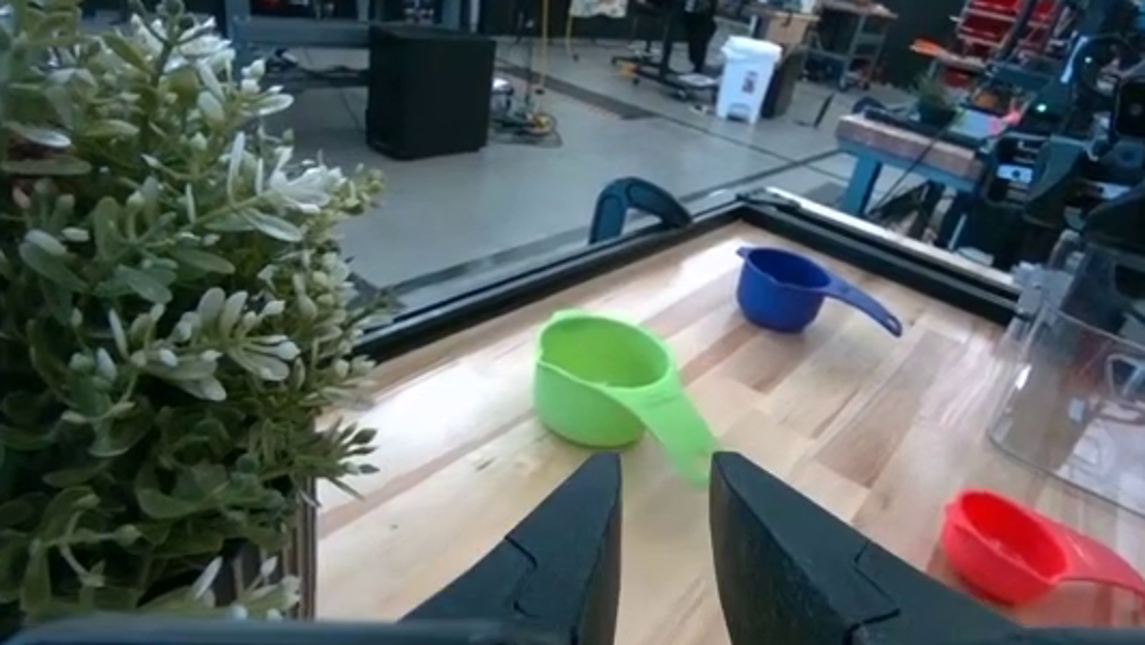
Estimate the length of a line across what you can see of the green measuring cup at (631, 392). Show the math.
Real size ~ 9.1 cm
Edges: (538, 361), (699, 415)
Size in pixels = sqrt((699 - 538)**2 + (415 - 361)**2) = 170 px
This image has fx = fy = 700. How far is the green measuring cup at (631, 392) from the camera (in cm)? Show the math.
Depth = focal length * real size / size in pixels = 700 * 9.1 / 170 = 37.5 cm
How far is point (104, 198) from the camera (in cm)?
11.1
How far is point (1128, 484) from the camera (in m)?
0.442
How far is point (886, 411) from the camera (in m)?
0.500
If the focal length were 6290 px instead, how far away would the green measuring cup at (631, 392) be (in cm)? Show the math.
Depth = focal length * real size / size in pixels = 6290 * 9.1 / 170 = 336.7 cm
